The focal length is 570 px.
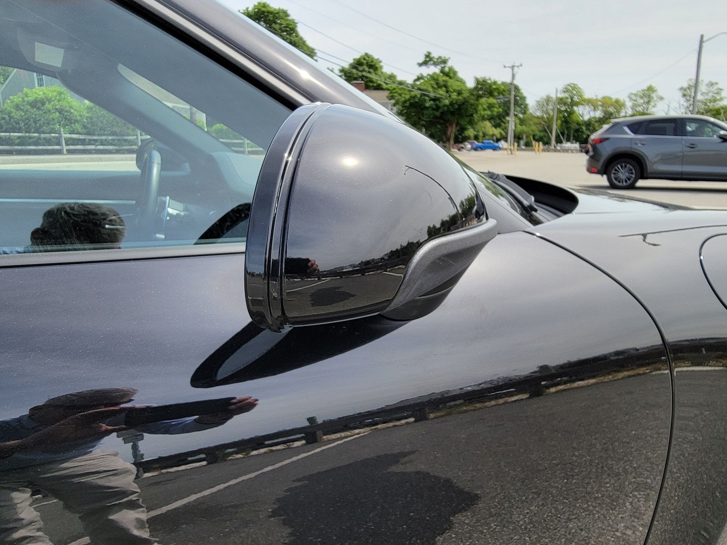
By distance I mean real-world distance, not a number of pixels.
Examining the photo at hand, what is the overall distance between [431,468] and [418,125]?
52.4 metres

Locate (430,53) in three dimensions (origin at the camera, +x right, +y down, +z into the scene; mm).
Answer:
(7296, -23827, 62156)

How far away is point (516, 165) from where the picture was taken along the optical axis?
2514 cm

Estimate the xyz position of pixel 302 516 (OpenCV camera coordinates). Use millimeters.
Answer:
(-90, 360, 844)

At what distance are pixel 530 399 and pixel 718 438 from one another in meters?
0.47

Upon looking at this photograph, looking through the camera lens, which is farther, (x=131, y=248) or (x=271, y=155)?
(x=131, y=248)

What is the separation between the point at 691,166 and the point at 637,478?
44.2 feet

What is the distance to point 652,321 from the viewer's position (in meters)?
1.07

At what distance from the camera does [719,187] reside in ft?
44.3

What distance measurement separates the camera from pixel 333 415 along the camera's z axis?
847 mm

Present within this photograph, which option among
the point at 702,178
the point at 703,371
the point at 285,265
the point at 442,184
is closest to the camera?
the point at 285,265

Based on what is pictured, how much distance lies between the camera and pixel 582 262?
1.14 metres

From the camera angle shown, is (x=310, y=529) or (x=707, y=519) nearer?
(x=310, y=529)

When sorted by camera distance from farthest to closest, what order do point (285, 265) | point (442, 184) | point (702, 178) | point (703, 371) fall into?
point (702, 178) → point (703, 371) → point (442, 184) → point (285, 265)

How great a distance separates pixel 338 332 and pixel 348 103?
0.49m

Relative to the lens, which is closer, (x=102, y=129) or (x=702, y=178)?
(x=102, y=129)

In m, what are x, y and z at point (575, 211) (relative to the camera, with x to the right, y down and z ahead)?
(0.60, -0.17, 1.63)

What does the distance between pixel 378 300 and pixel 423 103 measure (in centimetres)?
5245

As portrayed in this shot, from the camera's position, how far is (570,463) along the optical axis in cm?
100

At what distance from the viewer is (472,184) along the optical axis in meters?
1.05

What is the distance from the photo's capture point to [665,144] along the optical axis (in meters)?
12.7

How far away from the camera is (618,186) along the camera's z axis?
13.4 meters

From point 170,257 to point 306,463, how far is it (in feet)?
1.37
